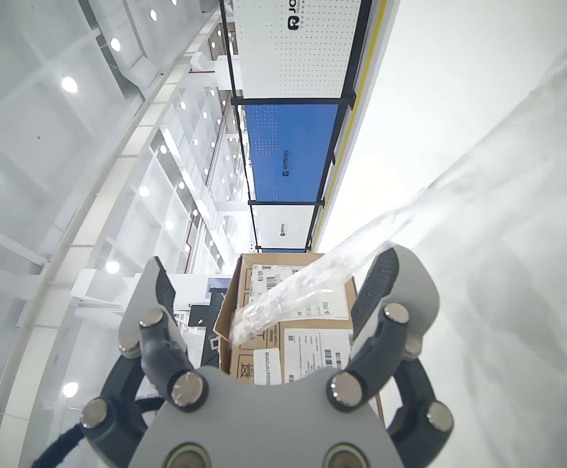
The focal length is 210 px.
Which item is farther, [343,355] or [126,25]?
[126,25]

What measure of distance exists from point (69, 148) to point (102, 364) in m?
3.790

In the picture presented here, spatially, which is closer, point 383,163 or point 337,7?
point 383,163

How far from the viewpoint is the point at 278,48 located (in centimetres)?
165.0

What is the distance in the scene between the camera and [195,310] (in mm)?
3889

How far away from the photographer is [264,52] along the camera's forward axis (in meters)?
1.667

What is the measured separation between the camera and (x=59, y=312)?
2.916 m

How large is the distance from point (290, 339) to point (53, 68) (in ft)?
18.523

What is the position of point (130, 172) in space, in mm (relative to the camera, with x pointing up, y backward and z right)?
(1141, -3915, -2742)

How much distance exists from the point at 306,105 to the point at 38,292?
435.3 centimetres

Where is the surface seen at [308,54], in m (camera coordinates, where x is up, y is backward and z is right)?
(1.475, -1.681, 0.244)

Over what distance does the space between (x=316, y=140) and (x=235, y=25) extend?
3.732 ft

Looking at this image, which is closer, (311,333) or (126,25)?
(311,333)

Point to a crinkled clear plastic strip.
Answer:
[300, 284]

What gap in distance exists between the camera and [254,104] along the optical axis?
185.4 cm

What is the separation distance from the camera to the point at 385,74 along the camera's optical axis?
198 millimetres

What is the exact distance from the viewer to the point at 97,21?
377.6cm

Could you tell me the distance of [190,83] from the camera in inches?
210.31
